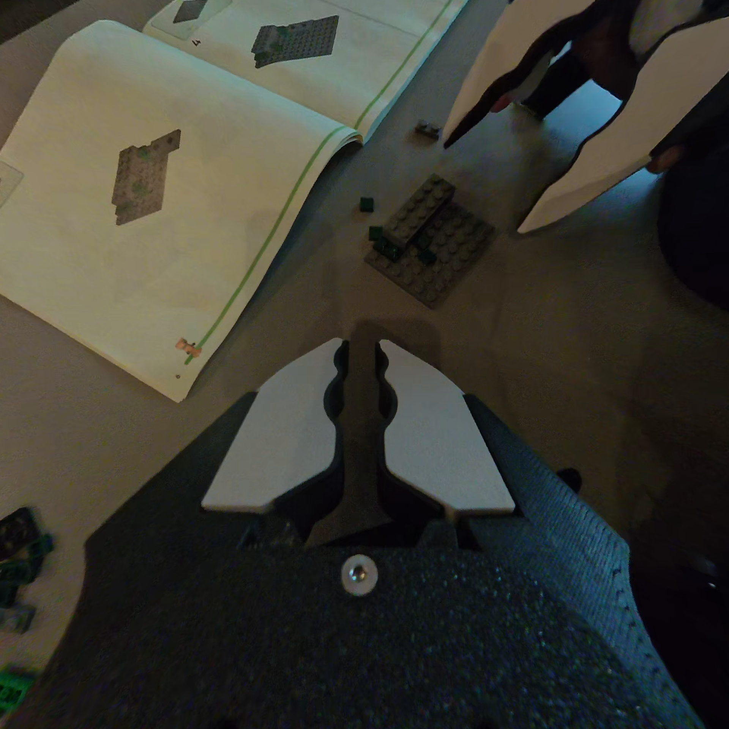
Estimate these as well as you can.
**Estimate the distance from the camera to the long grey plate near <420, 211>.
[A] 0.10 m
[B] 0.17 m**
B

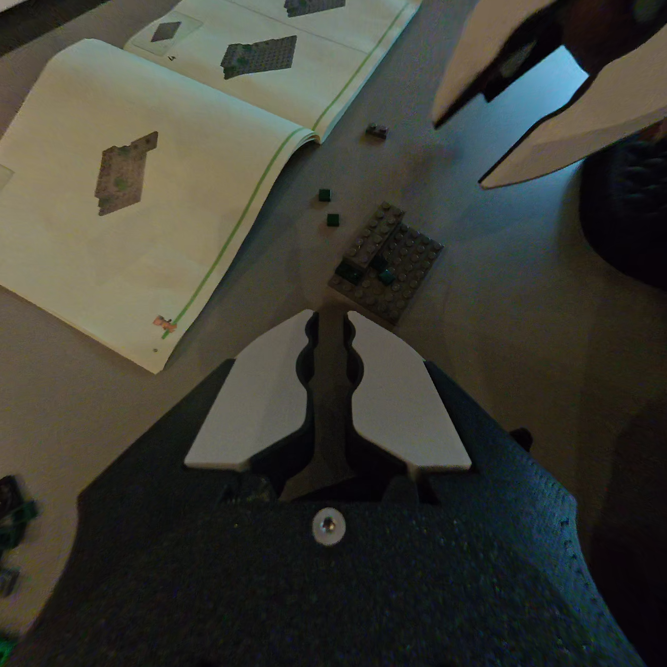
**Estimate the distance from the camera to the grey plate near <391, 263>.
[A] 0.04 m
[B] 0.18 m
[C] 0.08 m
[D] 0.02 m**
B

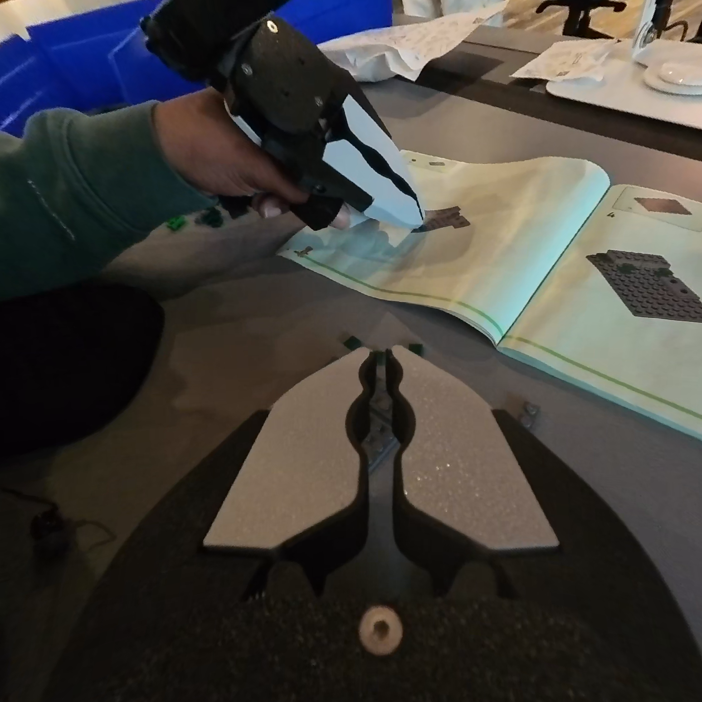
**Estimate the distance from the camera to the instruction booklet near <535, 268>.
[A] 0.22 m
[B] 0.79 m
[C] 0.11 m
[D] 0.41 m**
A

